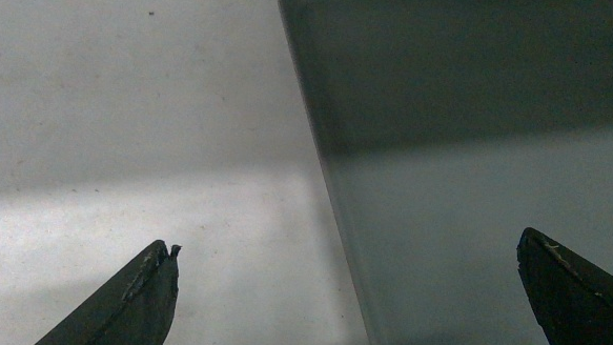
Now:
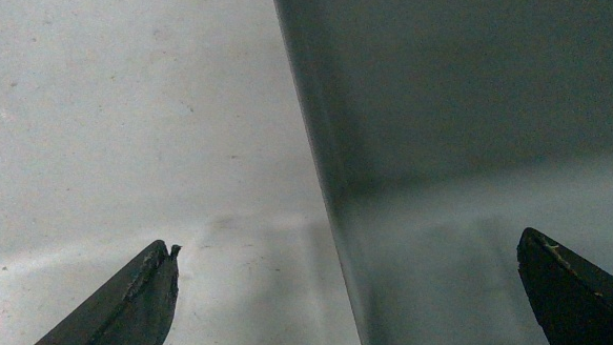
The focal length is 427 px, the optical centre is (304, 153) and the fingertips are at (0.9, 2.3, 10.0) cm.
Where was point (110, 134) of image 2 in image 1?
[165, 111]
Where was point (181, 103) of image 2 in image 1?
[215, 94]
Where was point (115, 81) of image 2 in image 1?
[168, 78]
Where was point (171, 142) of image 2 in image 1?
[208, 118]
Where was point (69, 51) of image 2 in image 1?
[134, 56]
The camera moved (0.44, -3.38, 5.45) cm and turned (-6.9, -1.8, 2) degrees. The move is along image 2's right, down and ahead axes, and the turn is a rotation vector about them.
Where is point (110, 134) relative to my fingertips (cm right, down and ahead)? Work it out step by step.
In image 1: (165, 111)
Lens distortion: small
With the camera's turn undone = (165, 111) rotated by (6.9, 1.8, -2) degrees = (175, 64)
Shift in y = 64 - 134 = -70 px
Pixels from centre = 64 - 153 = -89 px
Depth = (focal length × move down - pixels from centre × move ahead) / shift = (427 × (-3.38) - (-89) × 5.45) / (-70) = (-1443.26 - (-485.05)) / (-70) = -958.21 / (-70) = 13.7 cm
Right of the camera = (x - centre x) × depth / focal length = (110 - 304) × 13.7 / 427 = -6.2 cm
Down from the camera = (y - centre y) × depth / focal length = (134 - 153) × 13.7 / 427 = -0.6 cm
From the fingertips = (right, down, depth) - fingertips = (-6.2, -0.6, 13.7) - (0.9, 2.3, 10.0) = (-7.1, -2.9, 3.7) cm
Between the fingers? no
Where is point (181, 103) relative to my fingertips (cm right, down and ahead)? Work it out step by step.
In image 1: (215, 94)
Lens distortion: small
With the camera's turn undone = (215, 94) rotated by (6.9, 1.8, -2) degrees = (224, 44)
Shift in y = 44 - 103 = -59 px
Pixels from centre = 44 - 153 = -109 px
Depth = (focal length × move down - pixels from centre × move ahead) / shift = (427 × (-3.38) - (-109) × 5.45) / (-59) = (-1443.26 - (-594.05)) / (-59) = -849.21 / (-59) = 14.4 cm
Right of the camera = (x - centre x) × depth / focal length = (181 - 304) × 14.4 / 427 = -4.1 cm
Down from the camera = (y - centre y) × depth / focal length = (103 - 153) × 14.4 / 427 = -1.7 cm
From the fingertips = (right, down, depth) - fingertips = (-4.1, -1.7, 14.4) - (0.9, 2.3, 10.0) = (-5.0, -4.0, 4.4) cm
Between the fingers? no
